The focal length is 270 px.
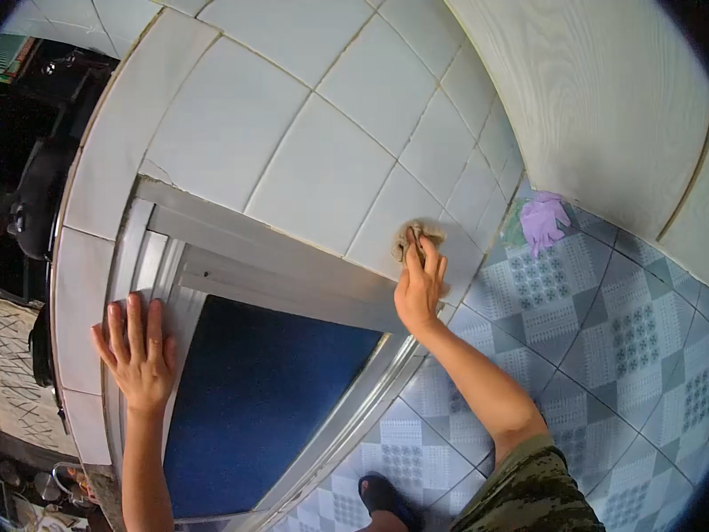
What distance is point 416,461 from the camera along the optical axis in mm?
594

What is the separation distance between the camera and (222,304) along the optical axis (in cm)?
48.7

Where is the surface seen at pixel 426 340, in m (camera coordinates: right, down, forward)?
(0.108, 0.110, 0.386)

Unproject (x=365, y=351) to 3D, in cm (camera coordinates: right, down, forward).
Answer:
(2.4, 18.1, 56.5)

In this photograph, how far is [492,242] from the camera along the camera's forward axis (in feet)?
2.09

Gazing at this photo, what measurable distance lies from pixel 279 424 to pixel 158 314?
0.47 m

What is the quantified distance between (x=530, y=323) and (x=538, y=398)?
18.0 centimetres

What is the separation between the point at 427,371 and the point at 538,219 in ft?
1.60

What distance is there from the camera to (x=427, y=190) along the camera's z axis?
0.42 m

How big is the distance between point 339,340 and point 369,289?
0.16 metres

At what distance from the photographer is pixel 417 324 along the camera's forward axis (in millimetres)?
397

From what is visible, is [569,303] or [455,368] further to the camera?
[569,303]

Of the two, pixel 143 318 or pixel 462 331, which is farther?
pixel 462 331

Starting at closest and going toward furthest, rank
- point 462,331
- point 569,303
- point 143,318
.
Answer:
point 143,318 → point 569,303 → point 462,331

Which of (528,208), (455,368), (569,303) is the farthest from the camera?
(528,208)

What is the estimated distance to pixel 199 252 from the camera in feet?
0.86

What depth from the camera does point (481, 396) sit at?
0.31m

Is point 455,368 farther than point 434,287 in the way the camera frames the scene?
No

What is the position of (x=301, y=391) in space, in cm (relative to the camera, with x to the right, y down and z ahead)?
(-11.7, 28.2, 55.8)

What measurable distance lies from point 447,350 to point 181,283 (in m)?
0.36

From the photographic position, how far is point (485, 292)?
2.069 ft

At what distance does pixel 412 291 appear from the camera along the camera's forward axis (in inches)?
15.88

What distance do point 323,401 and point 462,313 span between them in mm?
407
